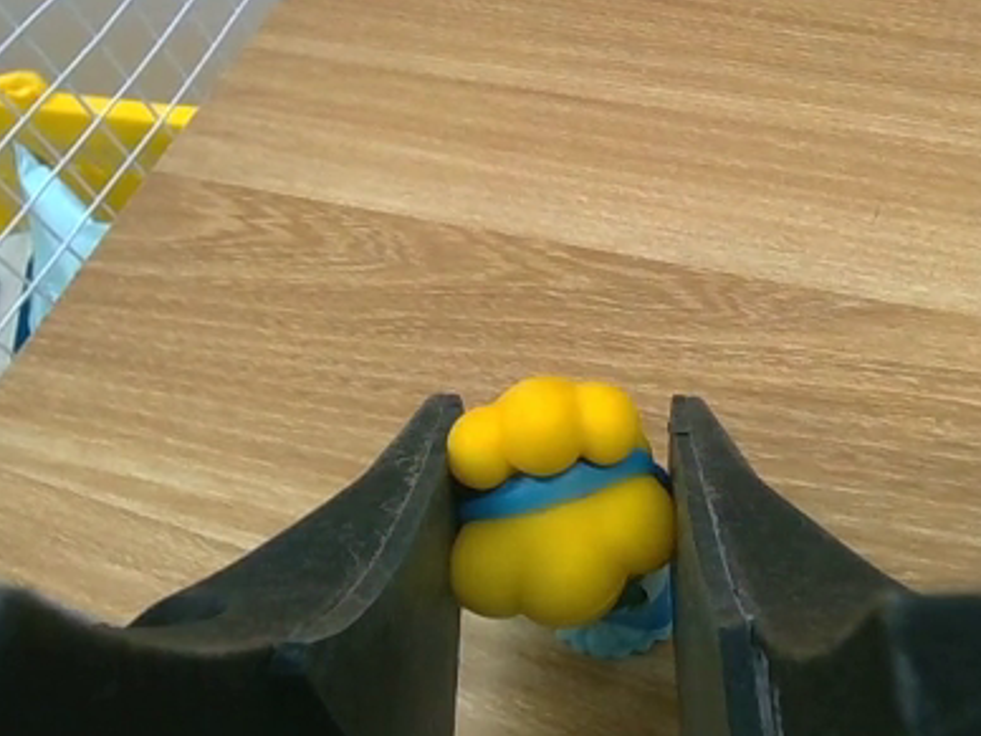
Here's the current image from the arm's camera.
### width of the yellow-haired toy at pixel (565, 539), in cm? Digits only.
2.1

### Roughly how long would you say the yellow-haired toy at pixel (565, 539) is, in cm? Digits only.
2.9

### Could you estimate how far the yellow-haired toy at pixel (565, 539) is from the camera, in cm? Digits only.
11.0

